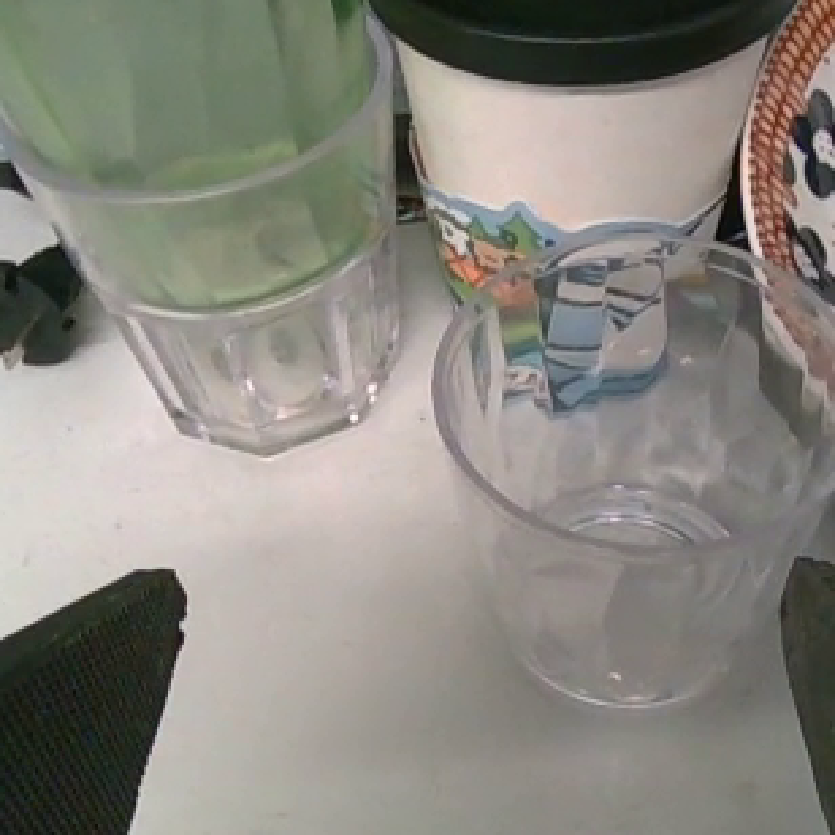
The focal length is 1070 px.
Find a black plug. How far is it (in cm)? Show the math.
Pixel: (17, 304)
Edge pixels: (16, 365), (22, 264)
Apparent size = sqrt((22 - 16)**2 + (365 - 264)**2) = 101 px
Physical size ~ 2.7 cm
Distance from the camera = focal length * physical size / apparent size = 1070 * 2.7 / 101 = 28.6 cm
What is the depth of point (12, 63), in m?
0.181
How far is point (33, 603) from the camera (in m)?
0.250
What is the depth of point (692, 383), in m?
0.225
